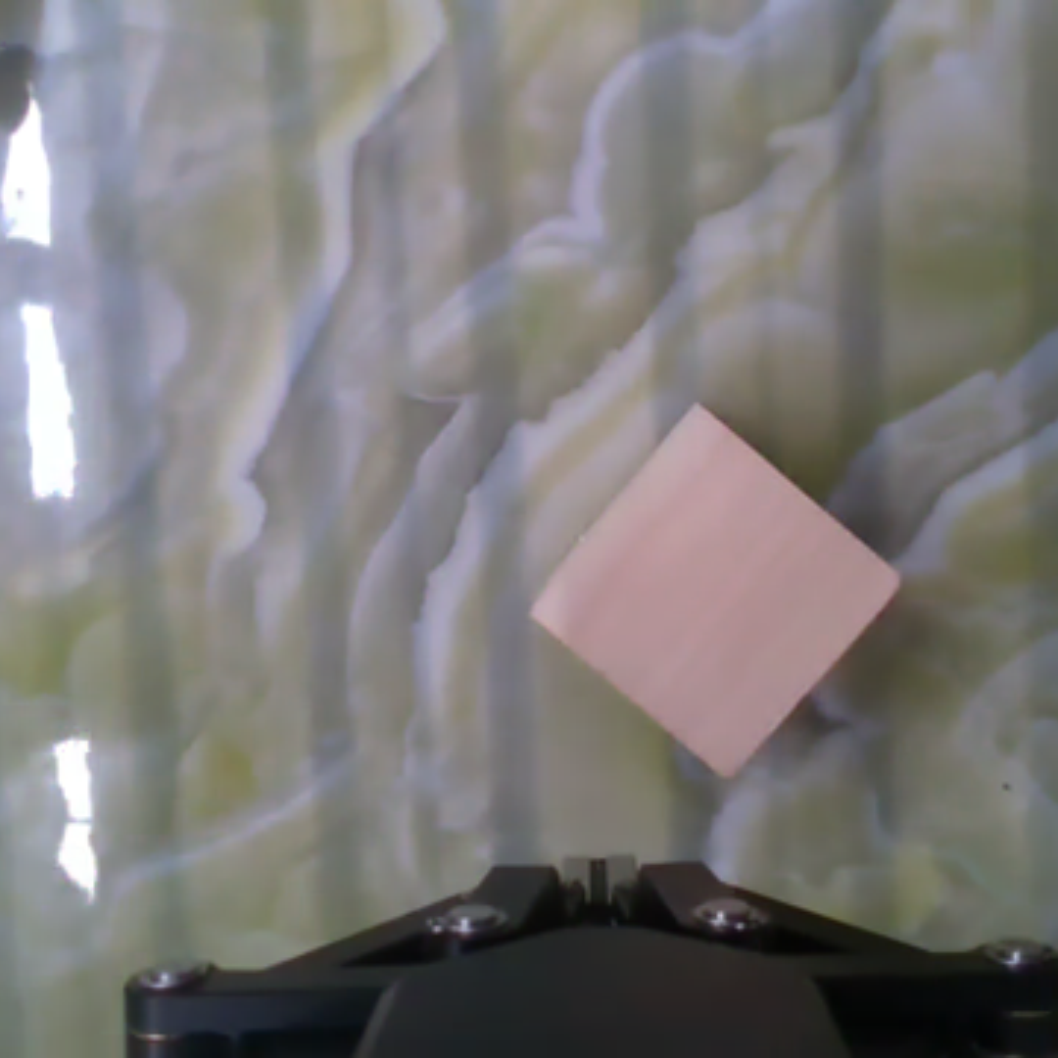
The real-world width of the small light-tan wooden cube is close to 0.05 meters.
